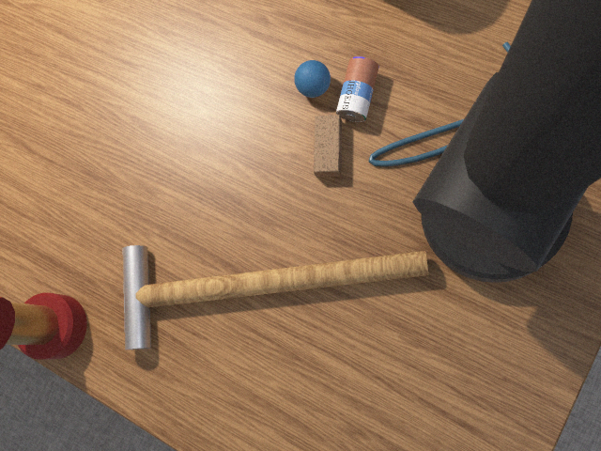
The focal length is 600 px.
Q: please estimate depth for the hammer seen at <246, 284>
Answer in a sentence.
A: From the lens, the hammer seen at <246, 284> is about 615 mm away.
Q: How far from the camera would you say the box seen at <328, 146> is? Answer in a sentence.
A: The box seen at <328, 146> sits 633 mm from the camera.
Q: Judging from the image, how far is the battery seen at <358, 89> from the ball seen at <312, 78>? Answer in a sentence.
A: Measured in 3D, the distance from the battery seen at <358, 89> to the ball seen at <312, 78> is 51 mm.
Q: The ball seen at <312, 78> vs the point at <581, 133>: is the first one nearer the camera? (Y/N)
A: N
Q: Please verify whether the lens is less than 300 mm from the battery seen at <358, 89>. (Y/N)
A: N
Q: Tell me the distance from the viewpoint to the point at <222, 295>. Answer in a sentence.
A: The camera is separated from the point at <222, 295> by 623 mm.
